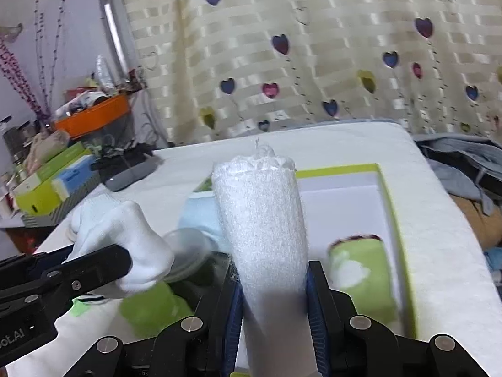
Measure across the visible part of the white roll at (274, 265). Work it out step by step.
True size ≈ 2.7 cm
Edges: (237, 270), (307, 261)
Size in pixels = √((307 − 237)² + (270 − 261)²) = 71 px
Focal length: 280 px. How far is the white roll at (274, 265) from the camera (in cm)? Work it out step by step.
Depth = focal length × true size / size in pixels = 280 × 2.7 / 71 = 10.6 cm
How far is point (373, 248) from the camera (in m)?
0.230
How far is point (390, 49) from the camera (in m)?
0.627
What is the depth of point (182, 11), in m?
0.644
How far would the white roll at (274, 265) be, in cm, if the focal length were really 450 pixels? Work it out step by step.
Depth = focal length × true size / size in pixels = 450 × 2.7 / 71 = 17.1 cm
